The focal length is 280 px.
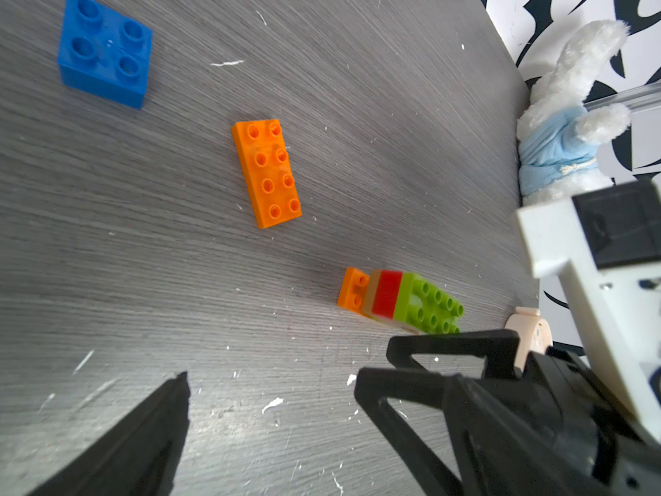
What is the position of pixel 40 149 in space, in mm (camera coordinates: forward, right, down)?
(113, -129, -41)

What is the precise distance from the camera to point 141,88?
0.123 metres

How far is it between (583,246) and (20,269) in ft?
0.783

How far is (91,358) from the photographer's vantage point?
0.412ft

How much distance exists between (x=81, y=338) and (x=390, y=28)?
35.1cm

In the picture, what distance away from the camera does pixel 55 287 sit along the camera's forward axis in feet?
0.383

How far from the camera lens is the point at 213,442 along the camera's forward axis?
16.4 cm

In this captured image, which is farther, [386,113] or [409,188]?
[409,188]

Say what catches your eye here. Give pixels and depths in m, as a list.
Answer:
- blue square brick (103, 52): 0.113 m
- orange oblong brick (266, 172): 0.178 m

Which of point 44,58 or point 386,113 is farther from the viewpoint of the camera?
point 386,113

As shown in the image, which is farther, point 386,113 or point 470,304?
point 470,304

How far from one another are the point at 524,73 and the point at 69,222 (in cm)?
76.3

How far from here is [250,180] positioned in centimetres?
17.1

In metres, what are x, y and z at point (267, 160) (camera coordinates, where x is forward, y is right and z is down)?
(0.173, -0.040, -0.052)

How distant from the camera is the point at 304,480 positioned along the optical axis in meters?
0.208

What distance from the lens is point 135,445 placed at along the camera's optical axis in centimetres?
6.9

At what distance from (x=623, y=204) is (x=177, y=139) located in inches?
8.28

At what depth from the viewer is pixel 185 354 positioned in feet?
0.503
